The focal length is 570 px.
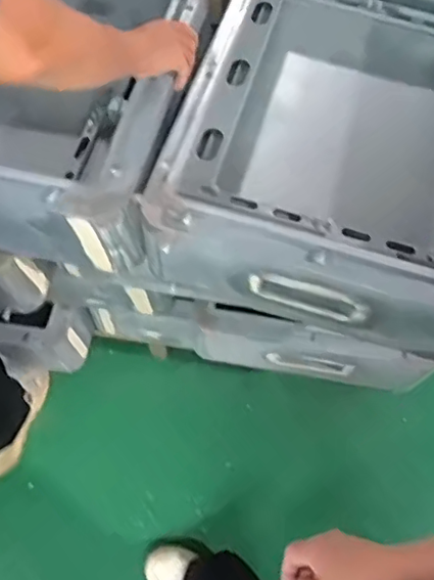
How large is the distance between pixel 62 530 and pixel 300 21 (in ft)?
3.489

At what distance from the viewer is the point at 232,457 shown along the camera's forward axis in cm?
127.5

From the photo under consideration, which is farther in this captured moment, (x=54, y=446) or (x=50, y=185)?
(x=54, y=446)

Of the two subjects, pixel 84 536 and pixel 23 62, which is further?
pixel 84 536

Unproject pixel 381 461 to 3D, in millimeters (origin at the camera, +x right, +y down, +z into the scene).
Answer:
(386, 391, 1366)

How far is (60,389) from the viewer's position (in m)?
1.297

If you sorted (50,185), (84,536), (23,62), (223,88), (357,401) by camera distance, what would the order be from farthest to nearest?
1. (357,401)
2. (84,536)
3. (223,88)
4. (50,185)
5. (23,62)

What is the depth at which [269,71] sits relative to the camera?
0.902 metres

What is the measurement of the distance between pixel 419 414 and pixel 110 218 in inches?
39.33

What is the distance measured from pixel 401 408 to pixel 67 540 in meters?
0.763

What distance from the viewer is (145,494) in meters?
1.235

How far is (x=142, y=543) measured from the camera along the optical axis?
48.18 inches

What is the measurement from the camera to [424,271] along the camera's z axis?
23.46 inches

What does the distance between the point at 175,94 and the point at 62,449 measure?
830mm

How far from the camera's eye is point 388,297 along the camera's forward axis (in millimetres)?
611

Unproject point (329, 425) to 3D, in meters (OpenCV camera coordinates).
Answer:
(0.261, 0.301, 1.342)

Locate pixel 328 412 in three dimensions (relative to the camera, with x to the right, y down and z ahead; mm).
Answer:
(260, 275, 1348)

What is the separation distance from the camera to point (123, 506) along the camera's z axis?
1228mm

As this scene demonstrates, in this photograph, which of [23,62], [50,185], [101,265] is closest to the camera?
[23,62]

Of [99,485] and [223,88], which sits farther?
[99,485]

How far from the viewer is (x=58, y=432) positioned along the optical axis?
4.164ft

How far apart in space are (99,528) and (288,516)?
395mm

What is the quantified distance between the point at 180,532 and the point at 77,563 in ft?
0.660
